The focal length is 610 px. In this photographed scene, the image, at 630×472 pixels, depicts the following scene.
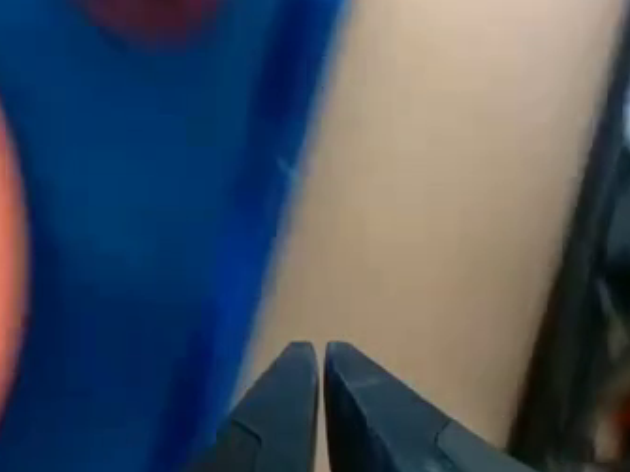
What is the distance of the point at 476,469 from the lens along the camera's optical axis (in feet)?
0.21

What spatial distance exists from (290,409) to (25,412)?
0.18 m

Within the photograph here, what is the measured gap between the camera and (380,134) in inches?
10.71

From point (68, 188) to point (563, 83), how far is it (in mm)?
223

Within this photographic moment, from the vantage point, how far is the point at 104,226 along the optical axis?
0.23m

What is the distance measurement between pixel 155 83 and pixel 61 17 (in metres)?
0.04

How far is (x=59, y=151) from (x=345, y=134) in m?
0.12

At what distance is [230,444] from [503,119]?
9.90 inches

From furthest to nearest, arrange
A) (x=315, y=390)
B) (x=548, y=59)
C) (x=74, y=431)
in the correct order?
(x=548, y=59), (x=74, y=431), (x=315, y=390)

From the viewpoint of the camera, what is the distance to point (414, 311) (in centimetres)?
27.8

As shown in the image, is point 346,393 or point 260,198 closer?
point 346,393

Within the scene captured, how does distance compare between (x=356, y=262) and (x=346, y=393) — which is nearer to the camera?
(x=346, y=393)

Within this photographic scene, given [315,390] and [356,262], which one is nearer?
[315,390]

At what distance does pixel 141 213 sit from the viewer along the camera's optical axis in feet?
0.77

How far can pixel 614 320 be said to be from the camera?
0.893 ft

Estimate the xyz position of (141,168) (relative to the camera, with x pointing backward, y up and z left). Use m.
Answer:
(-0.234, 0.026, 0.067)

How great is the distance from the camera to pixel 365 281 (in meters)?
0.27

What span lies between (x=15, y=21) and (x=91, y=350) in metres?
0.12

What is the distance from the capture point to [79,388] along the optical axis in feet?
0.74

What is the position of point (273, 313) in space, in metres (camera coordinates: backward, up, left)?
(-0.258, -0.033, 0.018)

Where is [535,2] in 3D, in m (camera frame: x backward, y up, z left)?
(-0.291, 0.105, -0.099)

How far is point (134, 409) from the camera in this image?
231 millimetres

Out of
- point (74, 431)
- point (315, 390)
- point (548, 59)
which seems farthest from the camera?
point (548, 59)
